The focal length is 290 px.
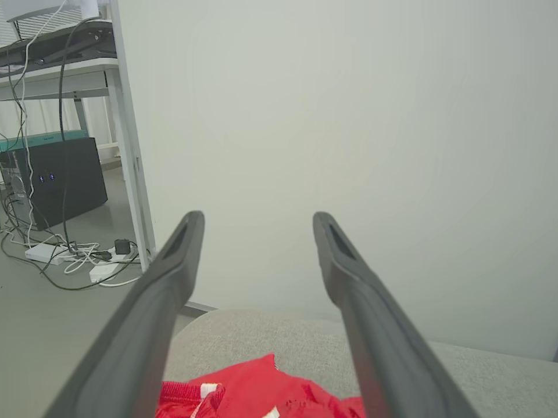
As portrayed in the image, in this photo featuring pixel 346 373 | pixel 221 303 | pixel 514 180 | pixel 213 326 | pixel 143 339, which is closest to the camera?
pixel 143 339

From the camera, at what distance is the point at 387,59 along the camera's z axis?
48.2 centimetres

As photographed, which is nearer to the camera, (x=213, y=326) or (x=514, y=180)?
(x=213, y=326)

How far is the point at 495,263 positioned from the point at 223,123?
0.602 m

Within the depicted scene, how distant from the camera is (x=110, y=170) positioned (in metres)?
2.797

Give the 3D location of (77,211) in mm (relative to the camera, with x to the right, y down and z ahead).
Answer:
(-1278, 19, 1733)

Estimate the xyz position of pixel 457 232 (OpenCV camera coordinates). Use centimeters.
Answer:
(33.0, 4.4, 54.0)

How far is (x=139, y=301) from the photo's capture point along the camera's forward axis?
68 millimetres

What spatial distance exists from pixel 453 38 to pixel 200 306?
86.2 cm

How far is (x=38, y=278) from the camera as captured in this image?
113.8cm

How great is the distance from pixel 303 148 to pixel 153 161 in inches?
15.77

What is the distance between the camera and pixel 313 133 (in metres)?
0.565

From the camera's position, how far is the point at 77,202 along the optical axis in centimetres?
172.3

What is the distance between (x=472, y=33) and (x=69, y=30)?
1.009 m

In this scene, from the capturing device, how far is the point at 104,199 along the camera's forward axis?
6.407ft

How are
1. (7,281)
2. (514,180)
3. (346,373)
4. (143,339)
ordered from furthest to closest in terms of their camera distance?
(7,281)
(514,180)
(346,373)
(143,339)

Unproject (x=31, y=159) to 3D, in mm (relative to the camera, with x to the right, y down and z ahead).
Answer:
(-1319, -264, 1417)

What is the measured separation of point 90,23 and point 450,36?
2.907 ft

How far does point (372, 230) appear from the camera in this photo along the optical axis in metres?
0.594

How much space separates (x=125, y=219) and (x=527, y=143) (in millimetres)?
1812

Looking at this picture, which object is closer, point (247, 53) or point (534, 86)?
point (534, 86)

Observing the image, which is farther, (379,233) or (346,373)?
(379,233)

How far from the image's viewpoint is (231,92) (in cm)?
59.2
